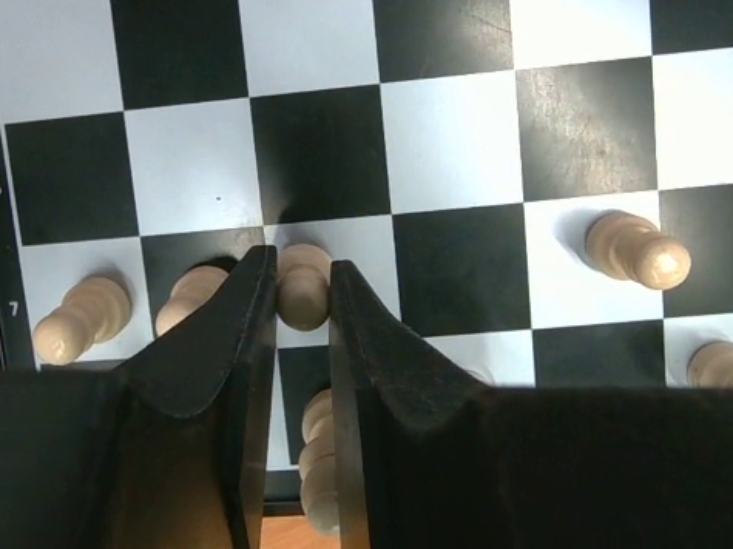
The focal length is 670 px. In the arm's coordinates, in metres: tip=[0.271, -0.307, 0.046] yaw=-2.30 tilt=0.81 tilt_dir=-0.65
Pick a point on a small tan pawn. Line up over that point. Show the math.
Small tan pawn: pixel (638, 255)
Spot straight below the gripper: (303, 268)
Offset right in the picture: about 0.070 m
Offset up in the picture: about 0.006 m
Picture right, in the arm's axes = (cos(yaw), sin(yaw)) = (cos(-2.30), sin(-2.30)) = (-0.666, -0.746)
Picture up, in the arm's axes = (-sin(yaw), cos(yaw)) = (0.746, -0.666)
Move = offset right * picture right + offset up * picture up = 0.070 * (-0.666, -0.746) + 0.006 * (0.746, -0.666) = (-0.042, -0.056) m
New position = tip + move = (0.271, -0.307) + (-0.042, -0.056) = (0.229, -0.363) m
Distance to move = sqrt((-0.042)^2 + (-0.056)^2) = 0.070 m
Lined up before moving (within 0.02 m)? 0.070 >= 0.02, so no
